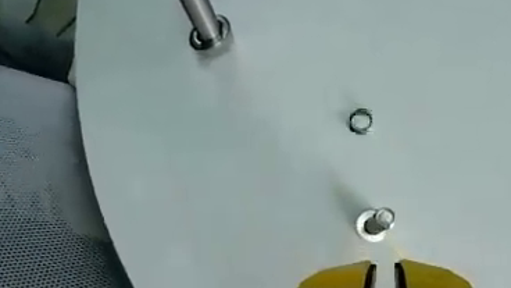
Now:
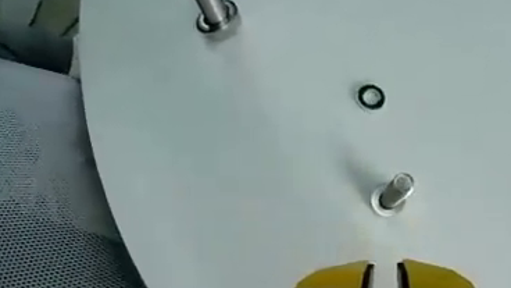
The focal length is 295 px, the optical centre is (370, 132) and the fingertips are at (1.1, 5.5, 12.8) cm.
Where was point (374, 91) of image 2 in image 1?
[364, 116]
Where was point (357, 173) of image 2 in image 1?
[344, 197]
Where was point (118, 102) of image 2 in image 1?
[112, 114]
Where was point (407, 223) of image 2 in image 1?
[392, 246]
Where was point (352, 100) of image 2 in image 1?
[342, 124]
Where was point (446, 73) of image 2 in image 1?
[437, 95]
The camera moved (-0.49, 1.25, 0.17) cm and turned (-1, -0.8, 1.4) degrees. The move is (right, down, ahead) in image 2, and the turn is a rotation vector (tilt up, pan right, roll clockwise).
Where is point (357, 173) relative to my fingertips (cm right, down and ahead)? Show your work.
Match in image 1: (344, 197)
Lens distortion: small
Without the rotation = (344, 197) rotated by (1, 0.8, -1.4) degrees = (350, 192)
Disparity in y = 192 - 173 = 19 px
Pixels from centre = 192 - 132 = 60 px
Depth = (focal length * move down - pixels from centre * move ahead) / disparity = (295 * 1.25 - 60 * 0.17) / 19 = (368.75 - 10.2) / 19 = 358.55 / 19 = 18.9 cm
Right of the camera = (x - centre x) * depth / focal length = (357 - 370) * 18.9 / 295 = -0.8 cm
Down from the camera = (y - centre y) * depth / focal length = (173 - 132) * 18.9 / 295 = 2.6 cm
Offset = (right, down, depth) - fingertips = (-0.8, 2.6, 18.9) - (1.1, 5.5, 12.8) = (-1.9, -2.9, 6.1) cm
Would closing now pinch that exact spot? no
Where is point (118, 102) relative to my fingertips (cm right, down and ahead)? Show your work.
Match in image 1: (112, 114)
Lens distortion: too large to triangulate
Depth by eye ≈ 18.4 cm
Right of the camera ≈ -21.7 cm
Down from the camera ≈ -2.6 cm
Offset = (right, down, depth) - fingertips = (-21.7, -2.6, 18.4) - (1.1, 5.5, 12.8) = (-22.8, -8.1, 5.6) cm
Would closing now pinch that exact spot? no
